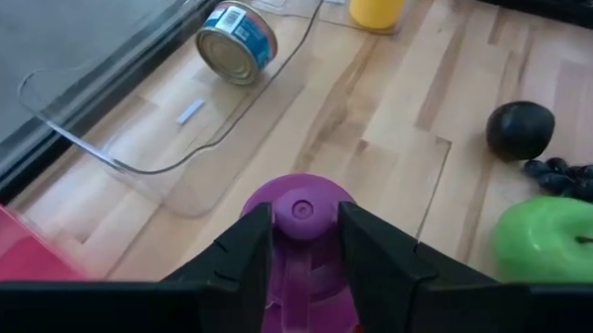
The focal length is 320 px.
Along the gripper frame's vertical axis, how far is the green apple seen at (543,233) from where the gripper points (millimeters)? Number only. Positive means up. -72
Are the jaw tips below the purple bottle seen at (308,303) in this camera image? No
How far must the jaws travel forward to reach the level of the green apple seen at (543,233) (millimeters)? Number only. 98
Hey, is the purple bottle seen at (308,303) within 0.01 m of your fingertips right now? No
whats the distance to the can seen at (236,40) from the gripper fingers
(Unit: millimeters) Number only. 259
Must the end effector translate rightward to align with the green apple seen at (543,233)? Yes
